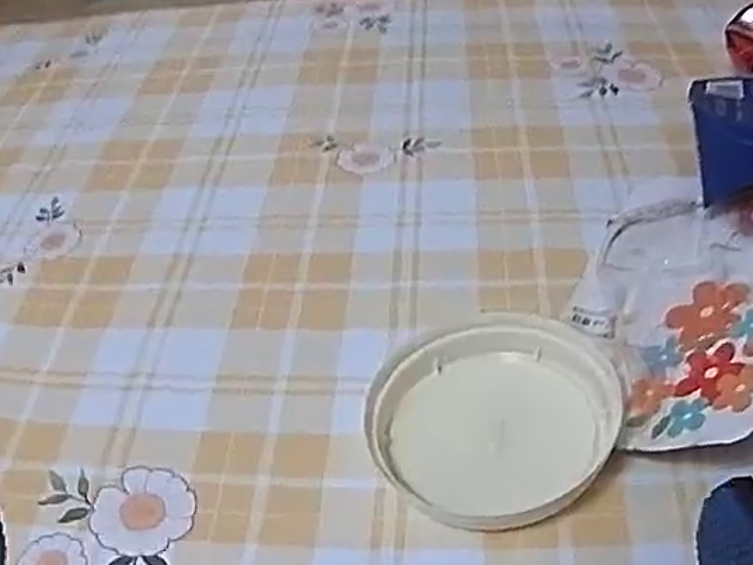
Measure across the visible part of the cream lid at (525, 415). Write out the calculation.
Actual span ≈ 9.5 cm
Opposite edges: (372, 459), (622, 388)
Span in the image = sqrt((622 - 372)^2 + (459 - 388)^2) = 260 px
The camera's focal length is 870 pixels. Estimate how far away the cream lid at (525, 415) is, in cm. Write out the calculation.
Depth = focal length * actual span / span in the image = 870 * 9.5 / 260 = 31.8 cm
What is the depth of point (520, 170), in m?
0.431
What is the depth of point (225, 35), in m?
0.593
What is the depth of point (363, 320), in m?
0.359
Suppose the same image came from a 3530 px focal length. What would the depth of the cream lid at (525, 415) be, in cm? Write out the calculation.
Depth = focal length * actual span / span in the image = 3530 * 9.5 / 260 = 129.0 cm
